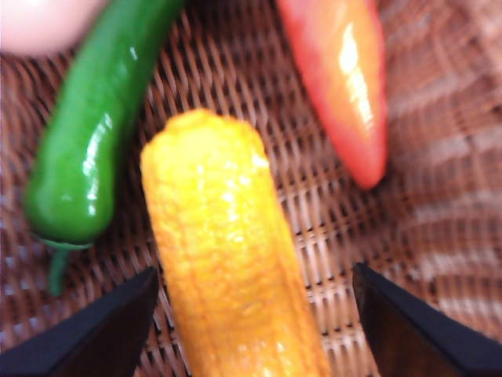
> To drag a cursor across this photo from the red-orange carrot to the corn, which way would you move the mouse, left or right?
left
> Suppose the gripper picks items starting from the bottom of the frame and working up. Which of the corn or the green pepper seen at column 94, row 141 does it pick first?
the corn
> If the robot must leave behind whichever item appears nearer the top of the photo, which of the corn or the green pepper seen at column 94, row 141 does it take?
the corn
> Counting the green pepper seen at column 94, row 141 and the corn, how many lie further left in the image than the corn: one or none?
one
